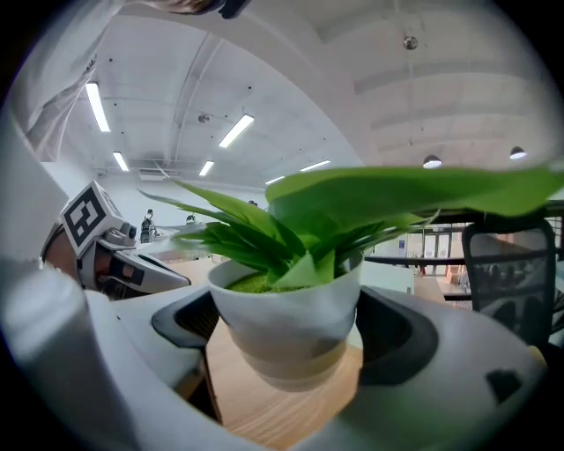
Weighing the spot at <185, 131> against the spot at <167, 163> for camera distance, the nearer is the spot at <185, 131>.
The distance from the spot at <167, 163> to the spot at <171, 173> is 0.4 m.
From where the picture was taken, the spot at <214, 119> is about 2.6 m away.
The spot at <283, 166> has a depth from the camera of 6.3 m.
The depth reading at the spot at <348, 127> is 1.5 m.
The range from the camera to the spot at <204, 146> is 3.6 m.
